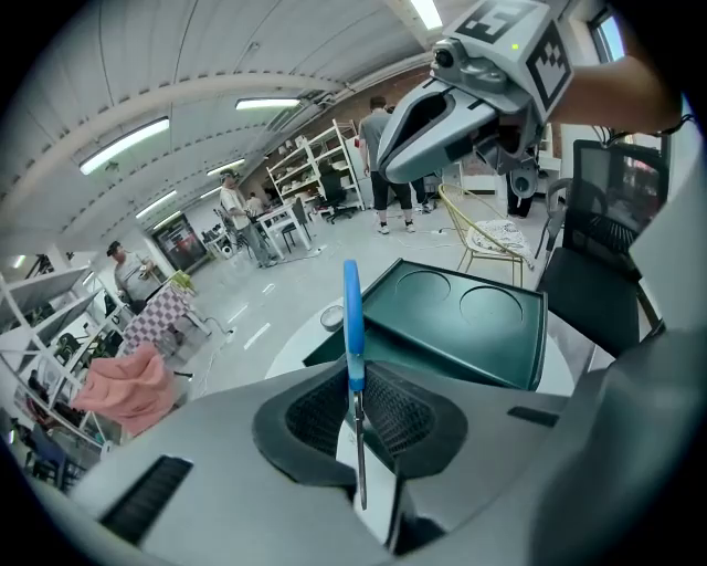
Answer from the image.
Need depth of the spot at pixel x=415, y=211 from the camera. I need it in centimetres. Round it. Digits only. 288
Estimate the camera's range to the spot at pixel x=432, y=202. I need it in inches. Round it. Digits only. 114
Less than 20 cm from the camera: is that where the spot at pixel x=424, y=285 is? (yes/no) no
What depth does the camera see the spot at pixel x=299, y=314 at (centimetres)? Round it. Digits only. 158
